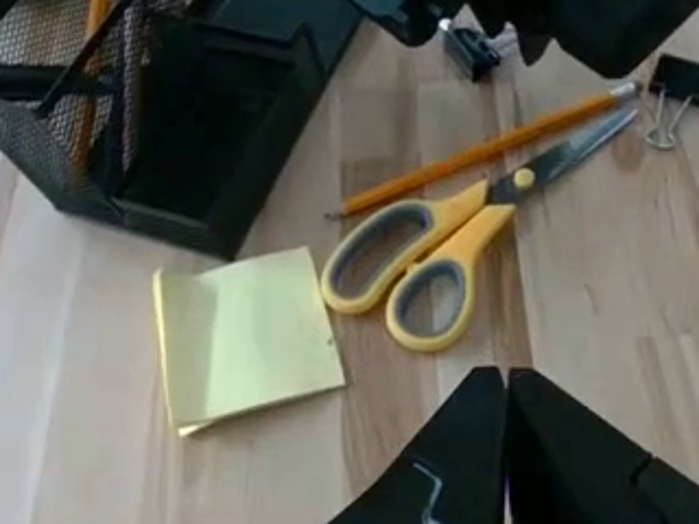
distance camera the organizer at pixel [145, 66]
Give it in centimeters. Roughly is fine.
approximately 36 cm
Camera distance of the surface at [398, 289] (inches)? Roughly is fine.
approximately 13 in
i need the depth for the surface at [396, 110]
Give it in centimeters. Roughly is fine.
approximately 40 cm
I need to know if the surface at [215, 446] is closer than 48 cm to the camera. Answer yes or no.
yes
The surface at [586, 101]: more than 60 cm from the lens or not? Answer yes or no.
no
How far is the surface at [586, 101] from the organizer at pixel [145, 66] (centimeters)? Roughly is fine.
approximately 23 cm
